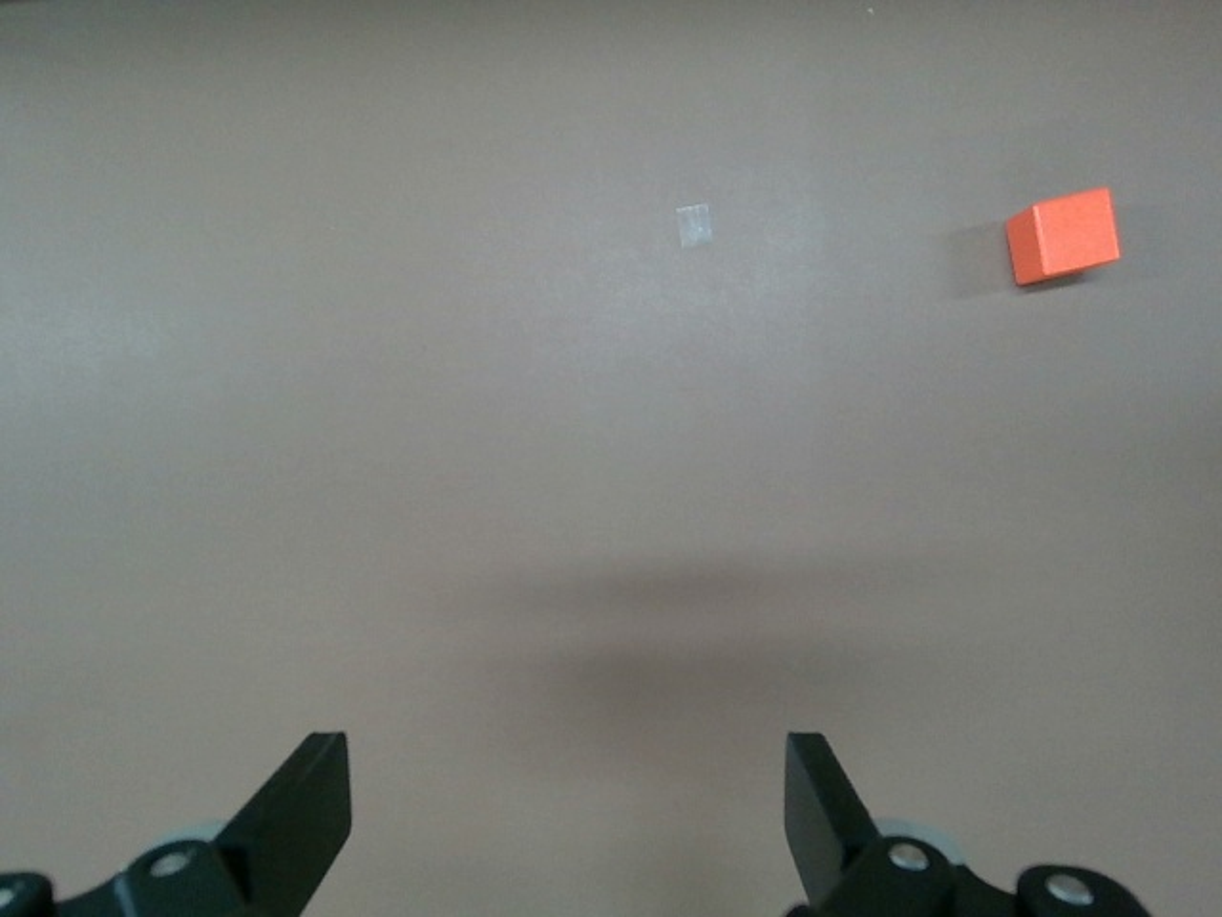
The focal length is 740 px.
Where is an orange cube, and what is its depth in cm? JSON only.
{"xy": [1058, 237], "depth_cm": 50.6}
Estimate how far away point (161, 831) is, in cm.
66.9
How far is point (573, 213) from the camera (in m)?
0.57
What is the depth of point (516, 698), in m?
0.62
